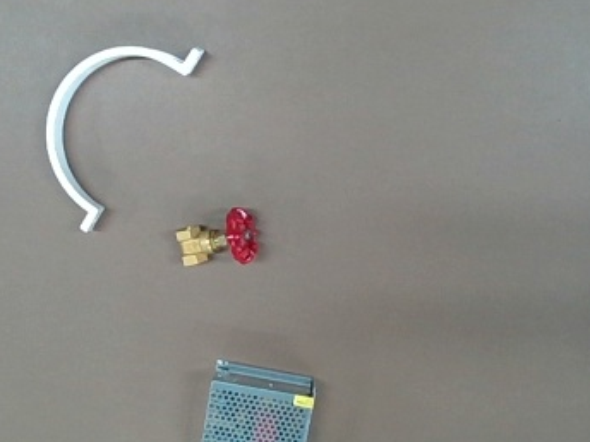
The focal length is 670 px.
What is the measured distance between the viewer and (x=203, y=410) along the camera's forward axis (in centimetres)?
66.4

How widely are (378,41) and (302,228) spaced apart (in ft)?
0.607

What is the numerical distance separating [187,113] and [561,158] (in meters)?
0.350

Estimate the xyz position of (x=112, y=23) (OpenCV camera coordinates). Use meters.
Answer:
(-0.168, -0.182, 0.608)

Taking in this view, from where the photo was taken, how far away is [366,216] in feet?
2.085

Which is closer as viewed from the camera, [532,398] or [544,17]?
[544,17]

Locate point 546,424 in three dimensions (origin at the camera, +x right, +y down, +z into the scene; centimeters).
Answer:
(25.0, 20.3, 66.6)

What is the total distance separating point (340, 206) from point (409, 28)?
17.3 centimetres

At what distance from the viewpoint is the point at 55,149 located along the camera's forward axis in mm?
603

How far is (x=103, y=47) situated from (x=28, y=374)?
334mm

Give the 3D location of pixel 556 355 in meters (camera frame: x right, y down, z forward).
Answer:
(0.255, 0.132, 0.656)

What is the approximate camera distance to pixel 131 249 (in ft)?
2.098

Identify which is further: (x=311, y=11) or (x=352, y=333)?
(x=352, y=333)

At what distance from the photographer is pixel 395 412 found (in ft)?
2.177

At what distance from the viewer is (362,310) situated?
2.128 ft

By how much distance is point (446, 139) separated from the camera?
625 mm

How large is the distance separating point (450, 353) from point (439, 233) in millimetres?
120

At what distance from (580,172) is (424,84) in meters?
0.168

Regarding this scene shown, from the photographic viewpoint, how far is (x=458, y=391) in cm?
66.1

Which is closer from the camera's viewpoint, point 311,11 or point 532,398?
point 311,11

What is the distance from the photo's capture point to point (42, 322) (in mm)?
650
